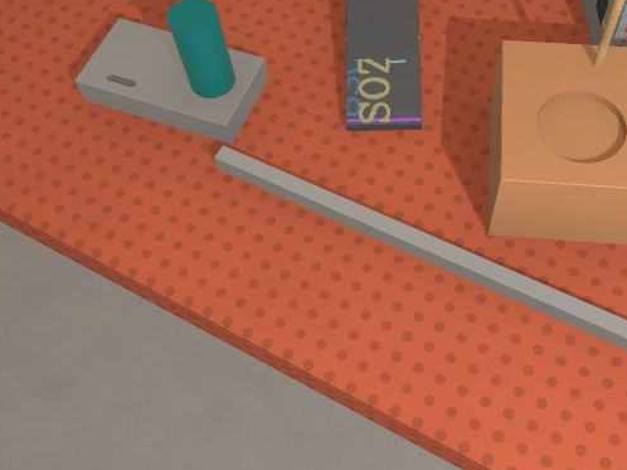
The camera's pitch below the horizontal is 61°.
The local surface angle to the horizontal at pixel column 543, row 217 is 90°.
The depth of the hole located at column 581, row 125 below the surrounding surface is 0.5 centimetres.
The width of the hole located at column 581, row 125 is 4.1 centimetres.
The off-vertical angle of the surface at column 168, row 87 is 90°.
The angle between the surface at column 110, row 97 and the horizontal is 89°.
